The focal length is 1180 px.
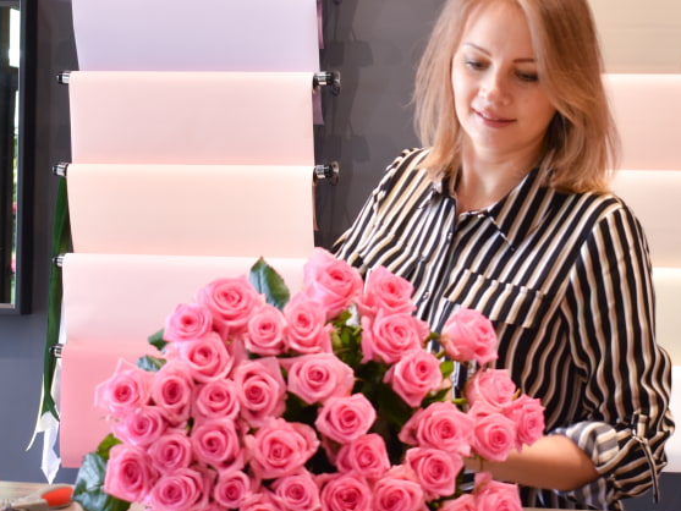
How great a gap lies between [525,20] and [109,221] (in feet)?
4.84

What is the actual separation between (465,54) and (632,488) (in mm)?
640

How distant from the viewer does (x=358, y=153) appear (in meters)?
2.84

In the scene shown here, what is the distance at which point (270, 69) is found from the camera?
279 centimetres

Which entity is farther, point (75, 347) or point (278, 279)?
point (75, 347)

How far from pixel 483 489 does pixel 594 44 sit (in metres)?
0.78

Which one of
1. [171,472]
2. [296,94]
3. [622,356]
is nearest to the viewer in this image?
[171,472]

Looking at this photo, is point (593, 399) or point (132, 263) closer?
point (593, 399)

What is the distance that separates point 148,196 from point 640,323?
5.12 ft

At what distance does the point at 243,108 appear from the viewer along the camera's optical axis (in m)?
2.76

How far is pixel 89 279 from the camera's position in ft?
9.15

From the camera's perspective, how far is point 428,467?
103 centimetres

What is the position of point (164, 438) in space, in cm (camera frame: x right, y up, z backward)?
(-15, -15, -99)

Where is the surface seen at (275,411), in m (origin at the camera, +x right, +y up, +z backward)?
(-0.06, -0.13, -1.01)

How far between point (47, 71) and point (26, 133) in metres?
0.17

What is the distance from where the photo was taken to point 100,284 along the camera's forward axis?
109 inches

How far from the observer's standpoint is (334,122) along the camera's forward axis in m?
2.85

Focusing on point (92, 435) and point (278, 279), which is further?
point (92, 435)

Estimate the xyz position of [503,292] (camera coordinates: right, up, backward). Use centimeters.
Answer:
(22, -5, -158)

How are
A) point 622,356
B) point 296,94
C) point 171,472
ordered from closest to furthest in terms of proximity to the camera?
point 171,472
point 622,356
point 296,94

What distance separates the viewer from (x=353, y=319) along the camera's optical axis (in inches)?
44.8

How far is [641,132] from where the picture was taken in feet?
8.62

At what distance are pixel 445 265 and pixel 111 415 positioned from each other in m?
0.76
